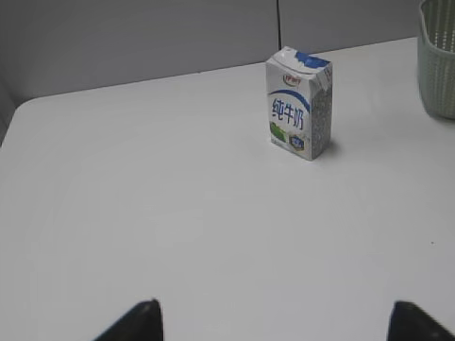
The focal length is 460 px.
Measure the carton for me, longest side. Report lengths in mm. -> 107 mm.
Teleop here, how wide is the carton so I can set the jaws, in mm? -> 69 mm.
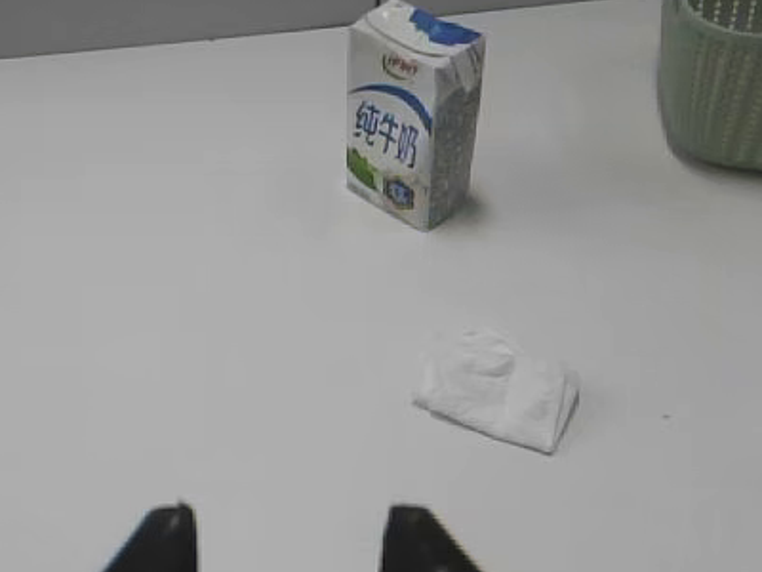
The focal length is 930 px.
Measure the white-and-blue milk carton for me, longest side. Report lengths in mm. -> 109 mm.
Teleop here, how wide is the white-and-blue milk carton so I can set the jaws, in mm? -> 67 mm.
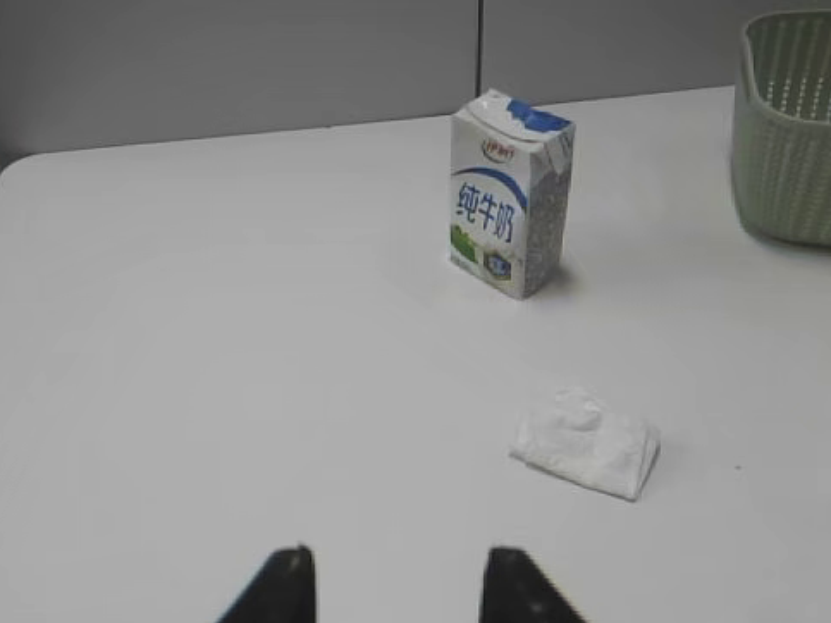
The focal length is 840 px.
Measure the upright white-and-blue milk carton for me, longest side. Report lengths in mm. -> 109 mm.
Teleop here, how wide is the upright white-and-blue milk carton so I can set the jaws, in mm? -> 68 mm.
